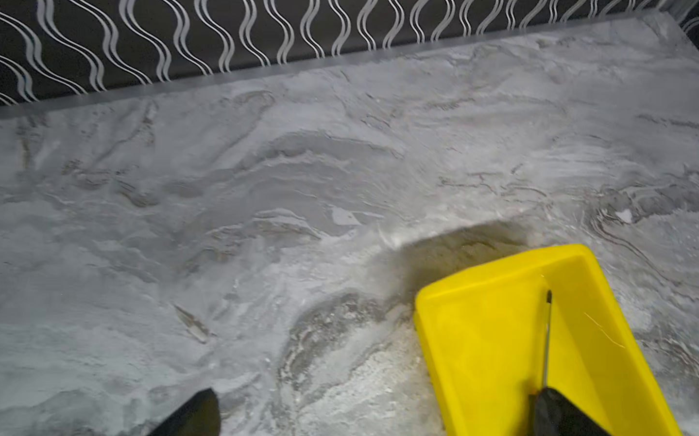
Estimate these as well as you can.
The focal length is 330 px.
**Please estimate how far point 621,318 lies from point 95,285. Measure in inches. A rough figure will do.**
20 inches

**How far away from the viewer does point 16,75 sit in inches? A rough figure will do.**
18 inches

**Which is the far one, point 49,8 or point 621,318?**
point 49,8

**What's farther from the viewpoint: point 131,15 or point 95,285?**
point 131,15

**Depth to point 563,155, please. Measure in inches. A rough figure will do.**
17 inches

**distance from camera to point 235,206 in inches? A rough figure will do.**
16 inches

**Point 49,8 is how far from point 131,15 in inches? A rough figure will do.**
3 inches

